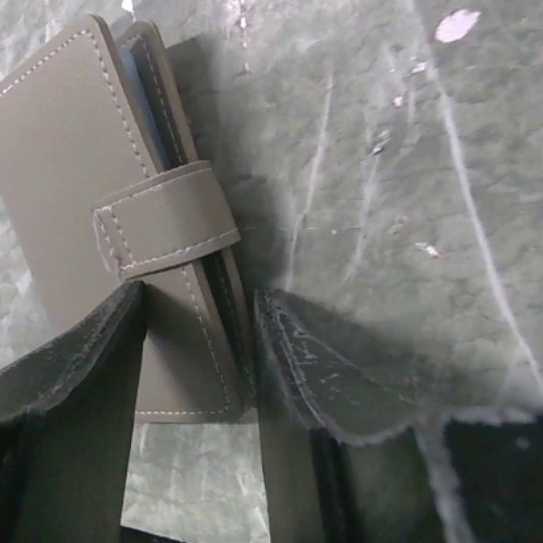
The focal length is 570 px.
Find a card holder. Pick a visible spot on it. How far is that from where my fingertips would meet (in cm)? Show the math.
Where the fingertips would meet: at (200, 296), depth ≈ 14.9 cm
Card holder: at (114, 197), depth ≈ 13.7 cm
Ahead = object depth - fingertip depth = 13.7 - 14.9 = -1.2 cm
Right of the fingertips ≈ -2.0 cm
Down from the fingertips ≈ -2.5 cm
Straight-line distance = √(ahead² + right² + down²) = √((-1.2)² + (-2.0)² + (-2.5)²) = 3.4 cm
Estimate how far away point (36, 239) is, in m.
0.163
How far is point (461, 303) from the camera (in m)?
0.123
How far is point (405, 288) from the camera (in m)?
0.130
